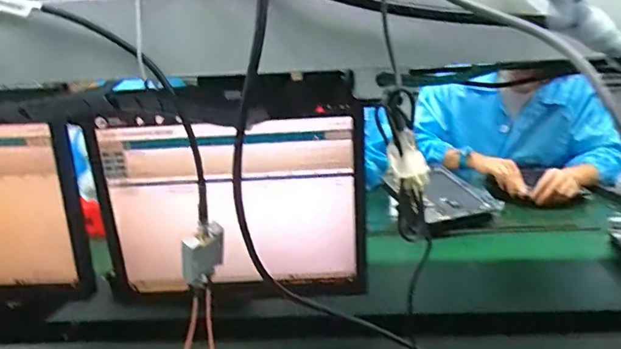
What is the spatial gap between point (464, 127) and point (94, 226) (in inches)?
38.45

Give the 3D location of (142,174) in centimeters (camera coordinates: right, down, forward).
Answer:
(-22.6, 0.0, 65.6)

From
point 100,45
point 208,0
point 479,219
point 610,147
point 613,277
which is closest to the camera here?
point 208,0

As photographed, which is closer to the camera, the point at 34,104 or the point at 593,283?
the point at 34,104

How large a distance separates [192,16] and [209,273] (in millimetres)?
196

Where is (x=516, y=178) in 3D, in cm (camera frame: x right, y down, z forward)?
(48.7, 0.9, 114.9)

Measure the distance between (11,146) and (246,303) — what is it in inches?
15.00

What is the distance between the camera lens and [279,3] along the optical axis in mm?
291

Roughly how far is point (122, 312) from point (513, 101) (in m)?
1.054

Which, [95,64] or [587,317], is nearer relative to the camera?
[95,64]

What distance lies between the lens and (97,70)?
46.2cm

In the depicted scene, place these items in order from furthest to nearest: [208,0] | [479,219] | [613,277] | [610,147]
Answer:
[610,147] > [479,219] > [613,277] > [208,0]

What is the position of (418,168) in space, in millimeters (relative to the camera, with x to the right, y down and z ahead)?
(61, -3, 272)

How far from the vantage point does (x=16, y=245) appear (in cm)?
80.3

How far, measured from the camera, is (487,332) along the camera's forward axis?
71.7 centimetres

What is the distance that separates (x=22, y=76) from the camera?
359mm

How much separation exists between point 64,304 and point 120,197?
26.6 centimetres

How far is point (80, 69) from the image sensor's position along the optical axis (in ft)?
1.421

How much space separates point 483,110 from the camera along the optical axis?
1.305 metres

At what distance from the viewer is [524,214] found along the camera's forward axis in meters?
1.103

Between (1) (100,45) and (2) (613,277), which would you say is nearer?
(1) (100,45)

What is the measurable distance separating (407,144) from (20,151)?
23.20 inches

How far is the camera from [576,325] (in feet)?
2.350
